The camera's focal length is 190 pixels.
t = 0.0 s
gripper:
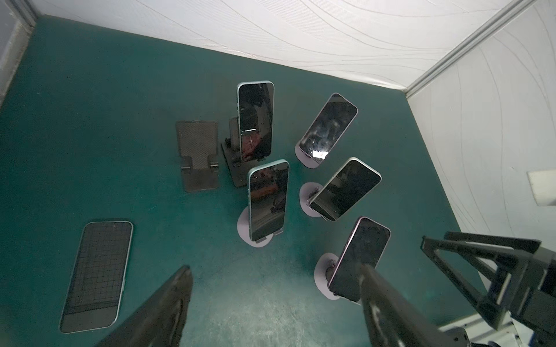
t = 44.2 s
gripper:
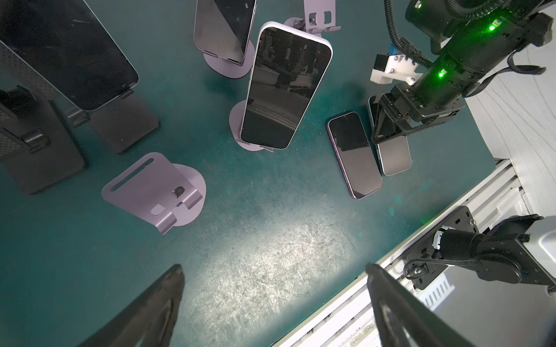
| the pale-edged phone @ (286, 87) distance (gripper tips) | 175 mm |
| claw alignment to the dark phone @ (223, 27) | 63 mm to the left / 127 mm up |
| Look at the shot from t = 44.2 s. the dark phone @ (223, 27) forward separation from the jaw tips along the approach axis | 248 mm |
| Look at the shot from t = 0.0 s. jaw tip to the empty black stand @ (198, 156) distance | 312 mm |
